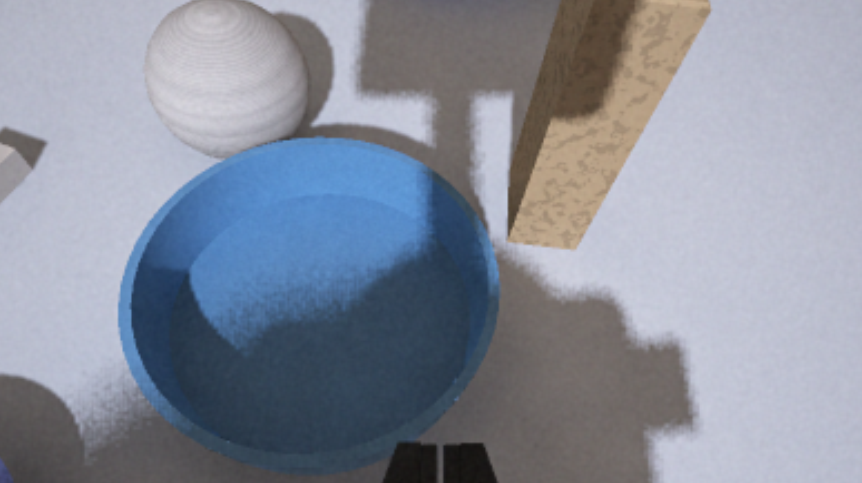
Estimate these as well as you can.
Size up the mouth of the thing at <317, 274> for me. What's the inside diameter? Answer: approx. 8 cm
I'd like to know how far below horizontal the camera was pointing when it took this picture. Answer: approx. 57 degrees
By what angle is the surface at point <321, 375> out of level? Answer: approx. 0 degrees
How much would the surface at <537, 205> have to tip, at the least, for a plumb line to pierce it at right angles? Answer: approx. 90 degrees
